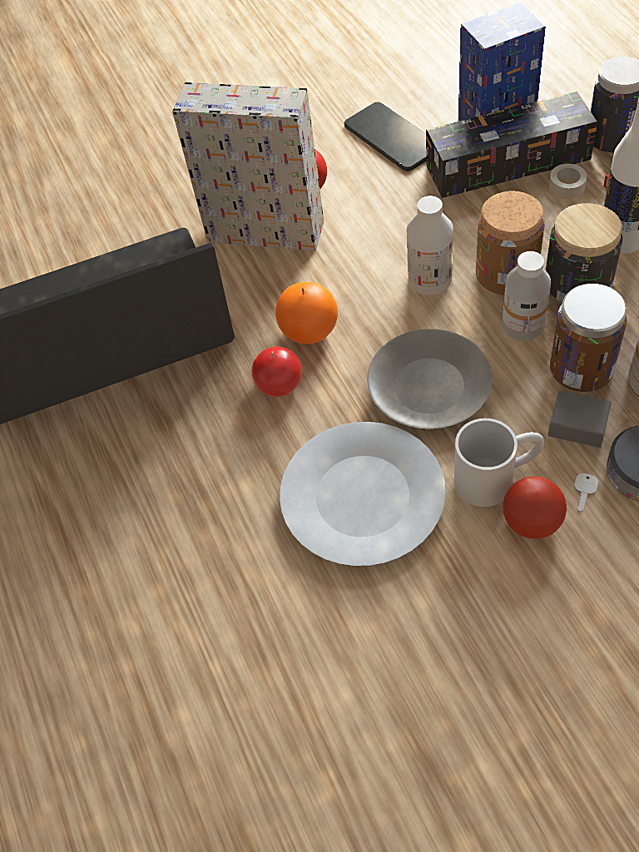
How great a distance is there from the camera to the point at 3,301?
131.0 cm

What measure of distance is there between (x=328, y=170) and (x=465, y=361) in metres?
0.407

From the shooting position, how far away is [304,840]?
903 millimetres

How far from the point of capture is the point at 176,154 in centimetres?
146.3

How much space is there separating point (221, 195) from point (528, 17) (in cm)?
47.3

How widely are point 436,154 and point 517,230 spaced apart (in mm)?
230

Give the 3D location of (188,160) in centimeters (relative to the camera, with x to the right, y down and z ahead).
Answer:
(-16.6, -33.7, 123.1)

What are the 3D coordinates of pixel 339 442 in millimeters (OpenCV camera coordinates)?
(24, 19, 1132)

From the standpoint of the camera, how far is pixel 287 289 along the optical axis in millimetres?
1200

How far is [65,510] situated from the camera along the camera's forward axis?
1130 mm

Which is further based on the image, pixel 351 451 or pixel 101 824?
pixel 351 451

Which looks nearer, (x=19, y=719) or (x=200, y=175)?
(x=19, y=719)

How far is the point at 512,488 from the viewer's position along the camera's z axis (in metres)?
1.028

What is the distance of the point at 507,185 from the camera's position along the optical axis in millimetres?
1358

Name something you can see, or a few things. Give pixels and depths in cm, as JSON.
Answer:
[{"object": "bottle", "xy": [526, 298], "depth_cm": 113.8}]

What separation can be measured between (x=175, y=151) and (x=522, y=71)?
520 millimetres

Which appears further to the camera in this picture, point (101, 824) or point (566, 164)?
point (566, 164)

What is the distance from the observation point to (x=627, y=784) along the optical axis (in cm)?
90.3
